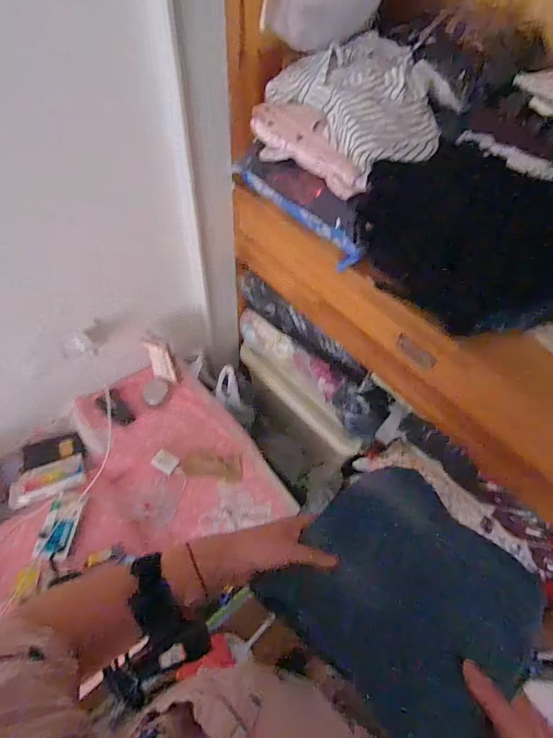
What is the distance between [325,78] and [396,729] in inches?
35.09

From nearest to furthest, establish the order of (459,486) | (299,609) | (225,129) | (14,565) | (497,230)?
(299,609)
(497,230)
(225,129)
(14,565)
(459,486)

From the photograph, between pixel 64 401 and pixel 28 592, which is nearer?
pixel 28 592

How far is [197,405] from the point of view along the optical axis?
115.6 cm

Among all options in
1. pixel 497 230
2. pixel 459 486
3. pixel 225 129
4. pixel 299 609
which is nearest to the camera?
pixel 299 609

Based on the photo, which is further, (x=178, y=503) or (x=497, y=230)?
(x=178, y=503)

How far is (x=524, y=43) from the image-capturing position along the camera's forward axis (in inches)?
26.13

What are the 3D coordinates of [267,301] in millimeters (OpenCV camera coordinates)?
(-25, -190, 1108)

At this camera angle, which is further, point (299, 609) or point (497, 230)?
point (497, 230)

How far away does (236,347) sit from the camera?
1317 millimetres

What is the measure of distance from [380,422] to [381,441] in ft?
0.232

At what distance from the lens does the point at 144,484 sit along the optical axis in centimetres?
100.1

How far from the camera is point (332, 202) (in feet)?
2.350

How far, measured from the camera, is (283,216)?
2.714 feet

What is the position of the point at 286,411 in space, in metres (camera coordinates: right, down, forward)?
(0.032, 0.144, 1.325)

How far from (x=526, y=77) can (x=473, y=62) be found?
0.093 meters

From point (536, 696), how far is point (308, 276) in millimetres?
1120

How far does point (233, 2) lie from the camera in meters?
0.658

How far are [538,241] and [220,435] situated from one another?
855 millimetres

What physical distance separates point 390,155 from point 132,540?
3.189ft

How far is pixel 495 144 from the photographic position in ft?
2.219

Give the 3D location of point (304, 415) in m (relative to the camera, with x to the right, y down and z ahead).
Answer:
(0.093, 0.154, 1.290)

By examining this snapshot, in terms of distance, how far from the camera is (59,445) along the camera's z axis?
997 millimetres
